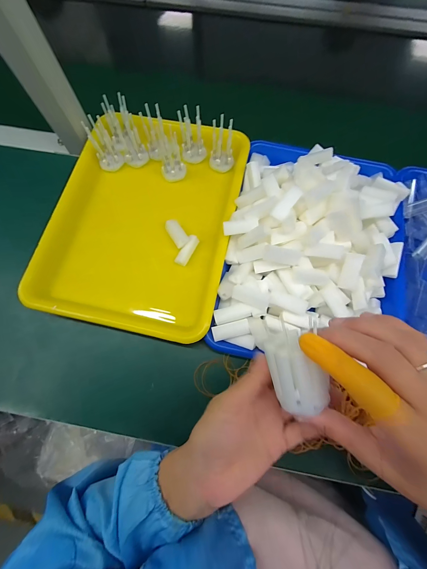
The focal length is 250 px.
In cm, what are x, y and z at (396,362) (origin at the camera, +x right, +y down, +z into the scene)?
(11.1, 4.7, 14.9)

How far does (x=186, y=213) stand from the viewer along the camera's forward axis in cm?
38.2

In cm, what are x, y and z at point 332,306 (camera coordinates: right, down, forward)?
(15.1, 2.7, 31.2)

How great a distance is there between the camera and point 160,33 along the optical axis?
941mm

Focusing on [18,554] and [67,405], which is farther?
[67,405]

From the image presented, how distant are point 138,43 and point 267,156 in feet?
2.942

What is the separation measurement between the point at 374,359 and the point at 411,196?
347 millimetres

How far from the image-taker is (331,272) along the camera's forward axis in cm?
32.3

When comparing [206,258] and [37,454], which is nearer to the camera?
[206,258]

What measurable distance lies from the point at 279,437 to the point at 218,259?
21.0cm

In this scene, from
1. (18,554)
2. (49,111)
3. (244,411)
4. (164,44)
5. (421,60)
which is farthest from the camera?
(421,60)

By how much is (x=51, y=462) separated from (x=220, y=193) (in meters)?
0.968

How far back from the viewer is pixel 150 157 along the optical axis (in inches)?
15.79

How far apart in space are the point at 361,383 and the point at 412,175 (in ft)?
1.280

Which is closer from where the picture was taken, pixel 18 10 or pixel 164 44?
pixel 18 10

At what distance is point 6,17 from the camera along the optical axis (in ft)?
0.838

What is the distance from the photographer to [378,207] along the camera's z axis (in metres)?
0.345

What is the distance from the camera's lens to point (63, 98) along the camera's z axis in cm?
34.2

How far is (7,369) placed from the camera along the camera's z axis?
332 millimetres

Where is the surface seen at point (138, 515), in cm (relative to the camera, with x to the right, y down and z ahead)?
(-6.4, 19.8, 21.1)

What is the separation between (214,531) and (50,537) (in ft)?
0.534

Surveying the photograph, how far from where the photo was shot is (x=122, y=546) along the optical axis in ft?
0.689

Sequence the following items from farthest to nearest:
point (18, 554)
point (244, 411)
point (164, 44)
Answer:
point (164, 44)
point (18, 554)
point (244, 411)
